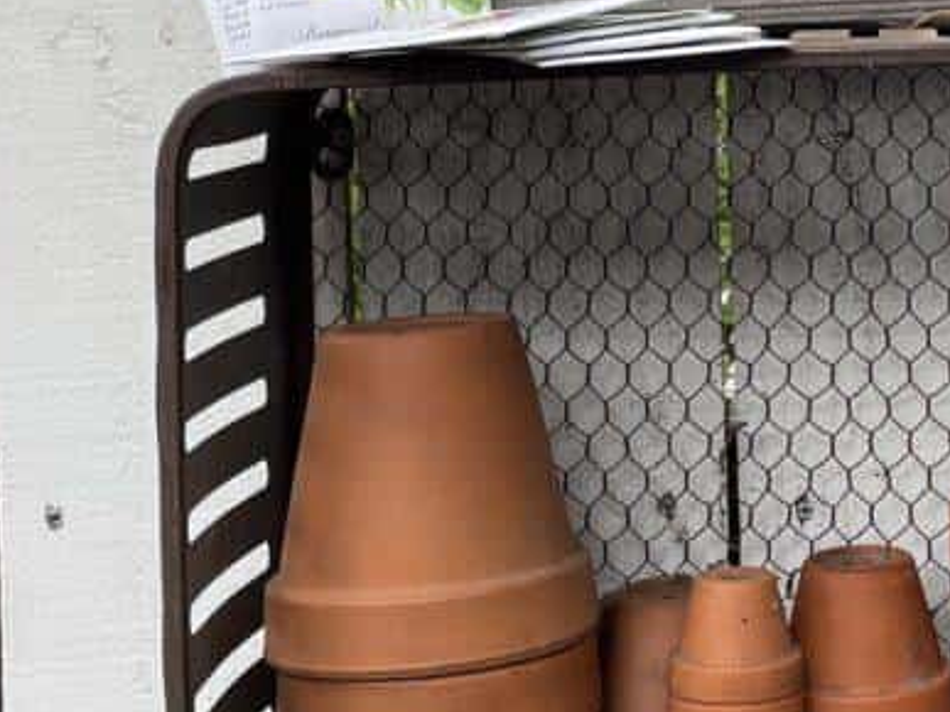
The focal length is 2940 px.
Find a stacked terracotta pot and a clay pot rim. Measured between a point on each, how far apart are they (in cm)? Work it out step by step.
Stacked terracotta pot: pixel (430, 600), depth ~ 99.0 cm
Clay pot rim: pixel (374, 610), depth ~ 98.8 cm
Difference in the image plane ~ 1.9 cm
Depth difference = 99.0 - 98.8 = 0.2 cm
Straight-line distance = sqrt(difference in the image plane**2 + depth difference**2) = sqrt(1.9**2 + 0.2**2) = 1.9 cm
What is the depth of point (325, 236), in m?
1.15
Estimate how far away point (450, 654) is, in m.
0.99
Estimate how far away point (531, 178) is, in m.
1.16
